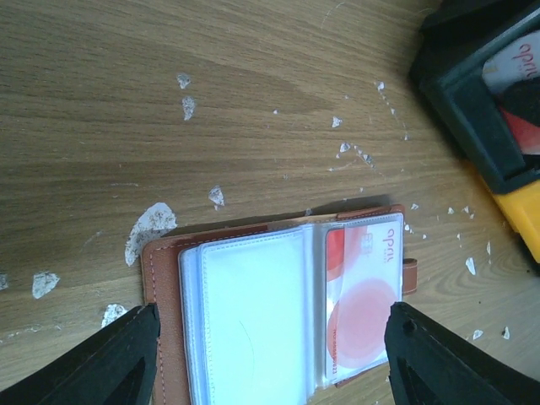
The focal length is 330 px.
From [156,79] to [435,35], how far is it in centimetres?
18.4

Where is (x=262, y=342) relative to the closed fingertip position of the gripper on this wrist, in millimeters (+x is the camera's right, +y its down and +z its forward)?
(-3, 29, 57)

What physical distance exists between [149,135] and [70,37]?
0.133ft

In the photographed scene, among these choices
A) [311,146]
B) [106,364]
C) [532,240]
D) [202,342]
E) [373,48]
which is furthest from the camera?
[532,240]

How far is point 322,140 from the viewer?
0.587ft

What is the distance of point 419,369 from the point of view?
0.248 feet

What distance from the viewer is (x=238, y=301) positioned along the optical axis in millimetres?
143

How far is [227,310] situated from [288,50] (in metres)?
0.126

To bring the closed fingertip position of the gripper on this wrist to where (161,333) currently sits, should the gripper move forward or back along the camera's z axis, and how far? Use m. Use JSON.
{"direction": "forward", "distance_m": 0.036}

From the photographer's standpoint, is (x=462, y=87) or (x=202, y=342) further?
(x=462, y=87)

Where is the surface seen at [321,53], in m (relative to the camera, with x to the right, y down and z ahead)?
(0.028, -0.080, 0.174)

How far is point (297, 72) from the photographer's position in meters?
0.166

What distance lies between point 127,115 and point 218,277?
73mm

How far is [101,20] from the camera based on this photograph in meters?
0.117

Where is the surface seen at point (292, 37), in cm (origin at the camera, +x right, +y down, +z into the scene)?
(1.2, -8.3, 16.3)

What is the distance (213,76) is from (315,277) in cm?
10.8

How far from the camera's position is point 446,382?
0.064 metres

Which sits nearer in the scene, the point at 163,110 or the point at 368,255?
the point at 163,110

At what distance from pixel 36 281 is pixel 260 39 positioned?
0.134 m

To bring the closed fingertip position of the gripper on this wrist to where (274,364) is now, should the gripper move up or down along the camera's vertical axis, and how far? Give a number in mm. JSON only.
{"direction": "down", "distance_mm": 42}

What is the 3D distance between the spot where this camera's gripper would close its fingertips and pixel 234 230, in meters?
0.061

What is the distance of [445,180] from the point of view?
251mm

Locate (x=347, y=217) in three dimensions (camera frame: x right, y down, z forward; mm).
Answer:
(43, 6, 181)

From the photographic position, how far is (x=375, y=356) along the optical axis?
0.650 feet

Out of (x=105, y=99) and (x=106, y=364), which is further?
(x=105, y=99)

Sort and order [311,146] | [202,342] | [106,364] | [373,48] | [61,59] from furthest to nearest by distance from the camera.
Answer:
1. [373,48]
2. [311,146]
3. [202,342]
4. [61,59]
5. [106,364]

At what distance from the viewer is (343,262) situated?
17.8 centimetres
